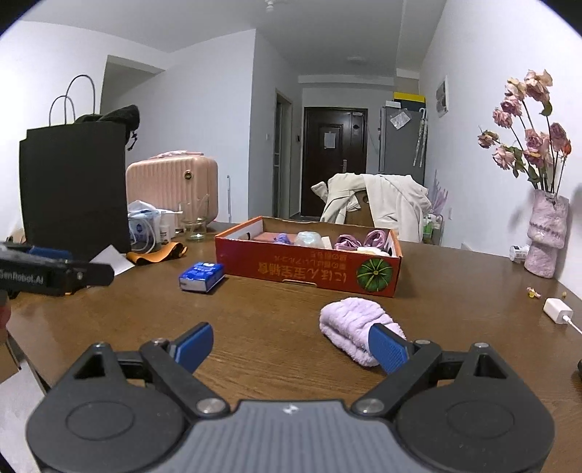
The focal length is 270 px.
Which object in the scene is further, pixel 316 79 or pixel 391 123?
pixel 316 79

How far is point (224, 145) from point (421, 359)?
10.499 ft

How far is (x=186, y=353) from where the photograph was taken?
102mm

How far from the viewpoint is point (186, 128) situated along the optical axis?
2.880 m

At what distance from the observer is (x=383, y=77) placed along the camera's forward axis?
3.620 metres

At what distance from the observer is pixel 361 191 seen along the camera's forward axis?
1.277 metres

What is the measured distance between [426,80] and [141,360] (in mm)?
3568

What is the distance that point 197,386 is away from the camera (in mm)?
61

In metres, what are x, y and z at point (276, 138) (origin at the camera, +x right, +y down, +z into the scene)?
(-0.231, -1.854, 3.735)

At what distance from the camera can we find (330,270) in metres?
0.435

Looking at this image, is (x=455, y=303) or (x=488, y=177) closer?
(x=455, y=303)

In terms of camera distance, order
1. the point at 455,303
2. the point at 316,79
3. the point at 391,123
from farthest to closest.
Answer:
1. the point at 316,79
2. the point at 391,123
3. the point at 455,303

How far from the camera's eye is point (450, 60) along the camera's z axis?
1413 millimetres

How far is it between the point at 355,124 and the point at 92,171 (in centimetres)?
477.6

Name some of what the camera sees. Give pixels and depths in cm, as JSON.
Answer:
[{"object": "towel", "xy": [355, 328], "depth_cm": 27.3}, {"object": "tissue pack", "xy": [202, 277], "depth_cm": 41.9}, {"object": "box", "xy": [309, 267], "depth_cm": 44.3}]

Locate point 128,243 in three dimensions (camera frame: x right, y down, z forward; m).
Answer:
(-0.394, -0.047, 0.564)

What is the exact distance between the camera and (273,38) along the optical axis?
99.92 inches

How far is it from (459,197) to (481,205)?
1.375 feet
